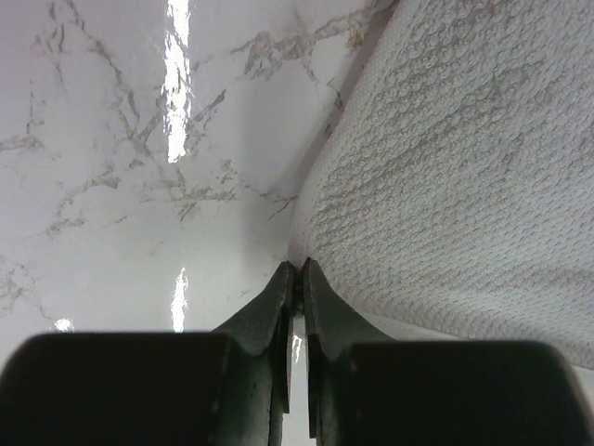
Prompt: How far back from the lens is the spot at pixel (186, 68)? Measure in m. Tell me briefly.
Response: The depth is 0.115 meters.

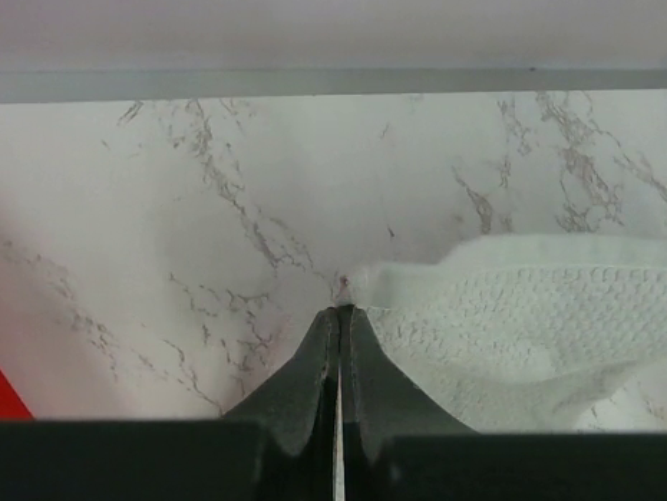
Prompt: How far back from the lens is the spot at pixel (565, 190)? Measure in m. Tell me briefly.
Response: The depth is 0.397 meters.

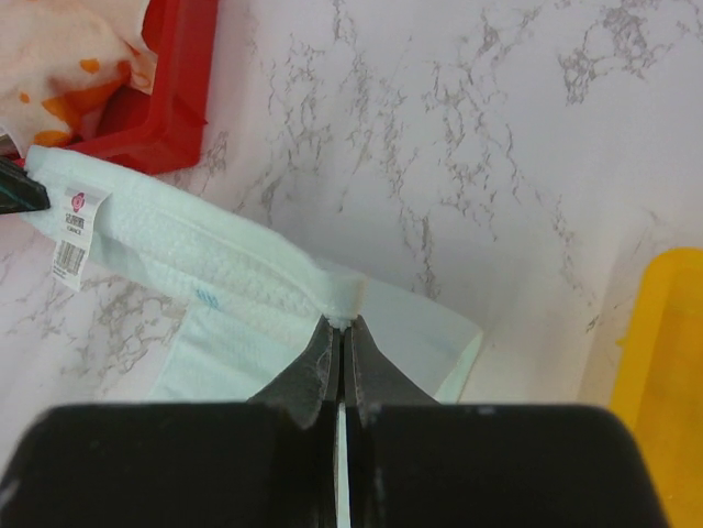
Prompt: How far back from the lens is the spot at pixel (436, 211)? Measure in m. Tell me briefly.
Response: The depth is 0.335 meters.

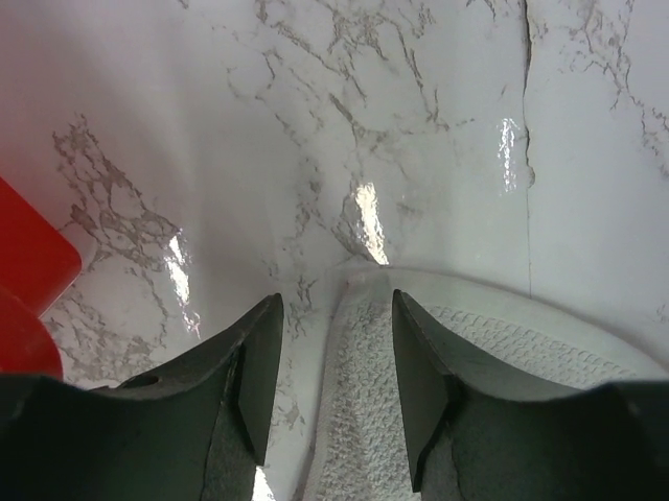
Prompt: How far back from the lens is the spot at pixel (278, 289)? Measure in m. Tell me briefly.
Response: The depth is 0.151 meters.

